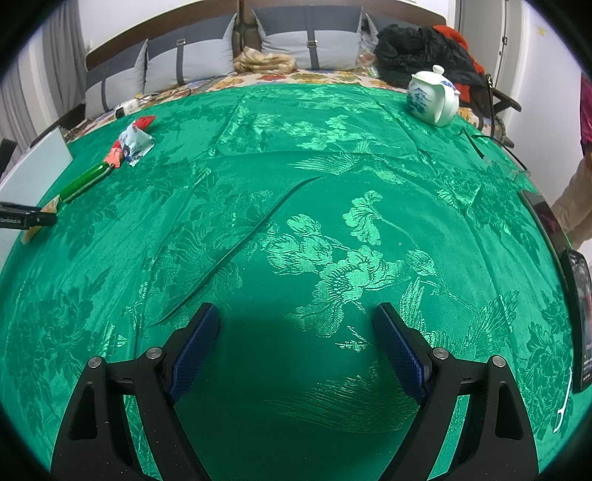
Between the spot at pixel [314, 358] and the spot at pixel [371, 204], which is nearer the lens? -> The spot at pixel [314, 358]
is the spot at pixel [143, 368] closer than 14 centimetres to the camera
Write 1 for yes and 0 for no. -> 1
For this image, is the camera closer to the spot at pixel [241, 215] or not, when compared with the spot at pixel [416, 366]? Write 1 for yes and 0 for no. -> 0
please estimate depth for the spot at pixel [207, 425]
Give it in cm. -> Roughly 8.0 centimetres
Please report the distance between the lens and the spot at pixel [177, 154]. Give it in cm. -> Roughly 23.3 centimetres
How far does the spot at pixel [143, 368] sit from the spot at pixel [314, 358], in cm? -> Roughly 7.8 centimetres
